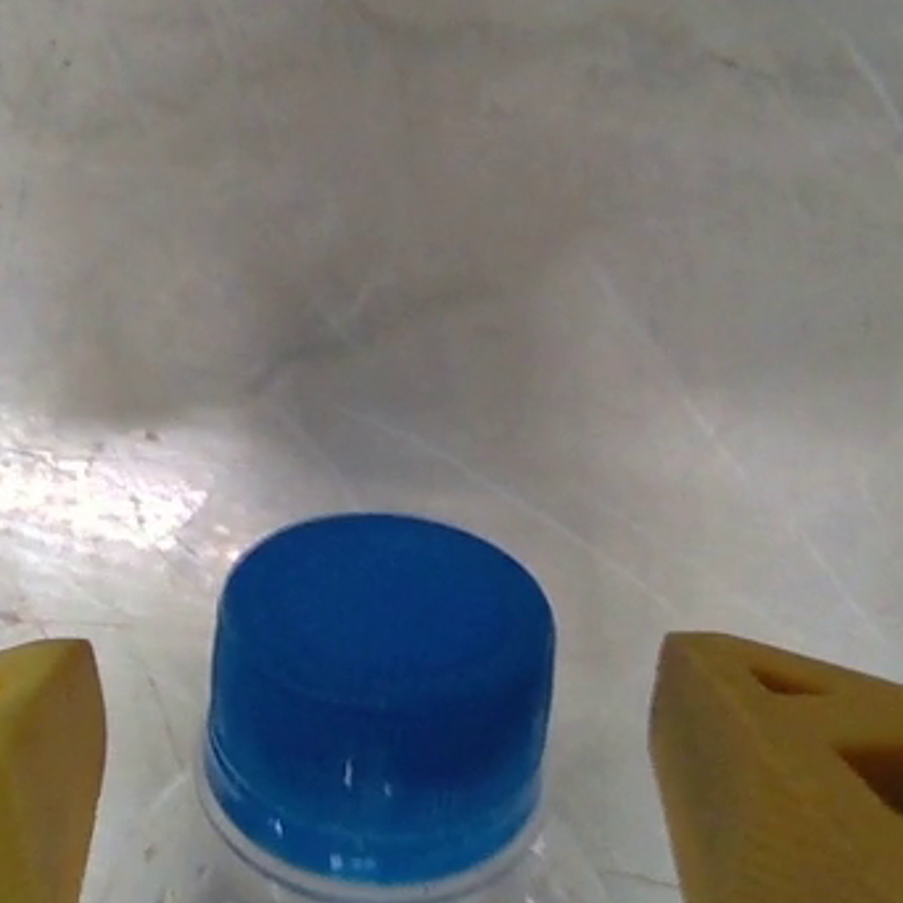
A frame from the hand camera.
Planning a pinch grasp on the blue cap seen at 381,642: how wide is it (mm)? About 25 mm.
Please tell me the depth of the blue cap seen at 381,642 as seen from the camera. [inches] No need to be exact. About 3 in.
